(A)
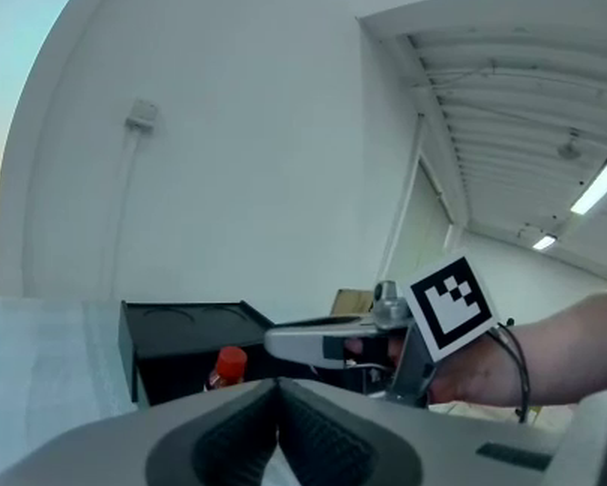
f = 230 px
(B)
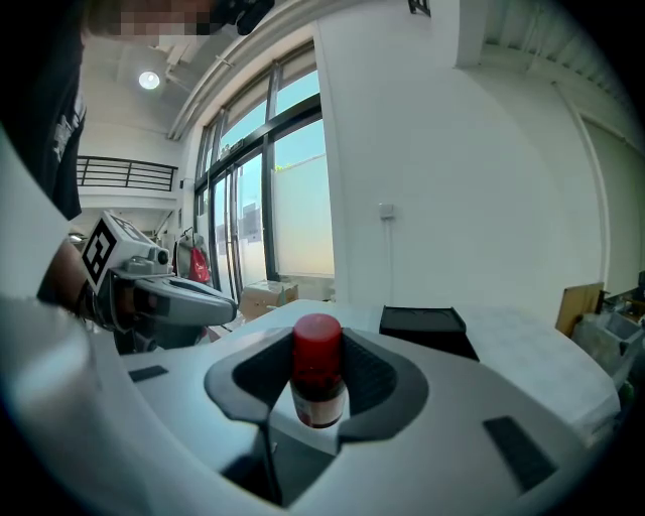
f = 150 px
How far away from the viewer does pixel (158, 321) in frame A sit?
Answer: Around 28.5 centimetres.
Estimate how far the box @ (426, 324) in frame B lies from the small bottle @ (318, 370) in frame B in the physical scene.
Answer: The distance is about 43.3 centimetres.
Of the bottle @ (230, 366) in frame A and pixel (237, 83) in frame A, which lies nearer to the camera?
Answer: Closer: the bottle @ (230, 366) in frame A
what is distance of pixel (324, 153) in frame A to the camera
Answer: 112.9 centimetres from the camera.
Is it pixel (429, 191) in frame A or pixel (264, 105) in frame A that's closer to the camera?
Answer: Closer: pixel (264, 105) in frame A
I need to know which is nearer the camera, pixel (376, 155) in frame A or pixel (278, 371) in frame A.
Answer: pixel (278, 371) in frame A
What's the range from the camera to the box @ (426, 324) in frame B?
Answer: Approximately 36.5 centimetres.
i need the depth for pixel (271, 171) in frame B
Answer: Looks like 166.6 centimetres.
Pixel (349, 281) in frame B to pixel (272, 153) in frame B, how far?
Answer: The distance is about 178.7 centimetres.
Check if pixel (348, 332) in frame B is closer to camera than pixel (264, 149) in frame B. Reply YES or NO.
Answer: YES.
